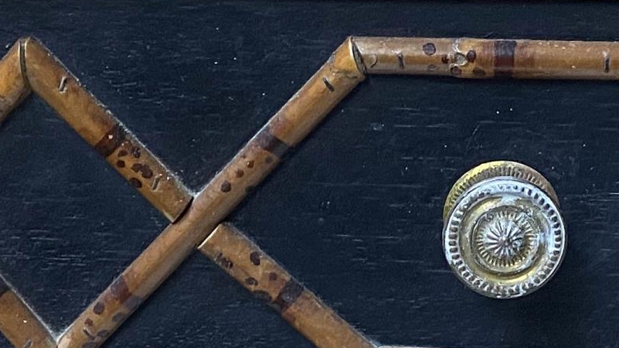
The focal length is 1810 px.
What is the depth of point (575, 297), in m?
0.403
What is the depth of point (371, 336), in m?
0.407
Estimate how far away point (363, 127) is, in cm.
39.6
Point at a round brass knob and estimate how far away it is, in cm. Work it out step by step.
Location: (503, 229)
Opposite edges: (494, 162), (512, 298)
Span in the image = √((512 - 494)² + (298 - 162)²) = 137 px
Real span ≈ 2.9 cm
Distance = focal length × real span / span in the image = 1810 × 2.9 / 137 = 38.3 cm
